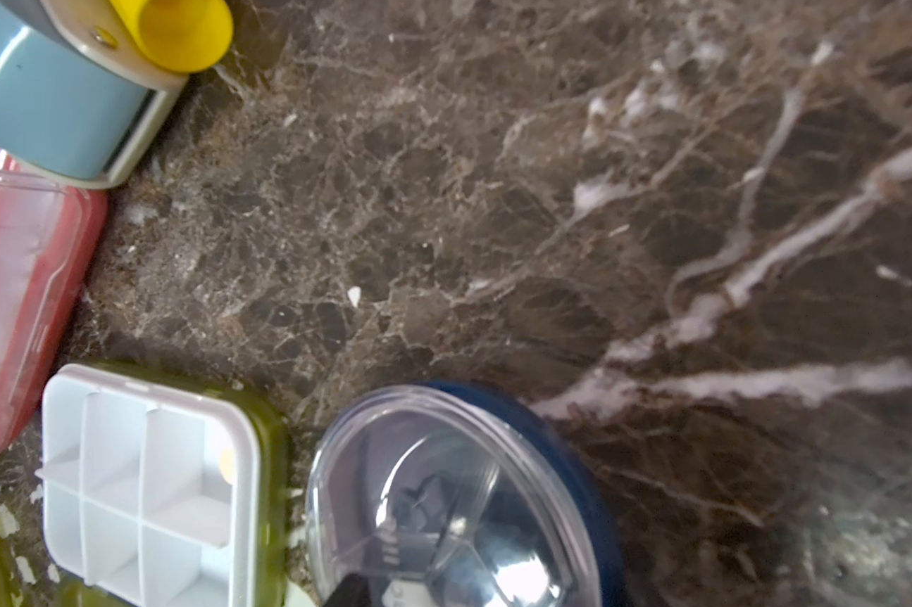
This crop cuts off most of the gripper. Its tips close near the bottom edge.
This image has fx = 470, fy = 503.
### What is the remaining forward travel for the fingers to reach the white tray at pixel (151, 526), in mm?
approx. 32 mm

### Is the white tray at pixel (151, 526) on the left or right of the gripper as seen in the photo?
left

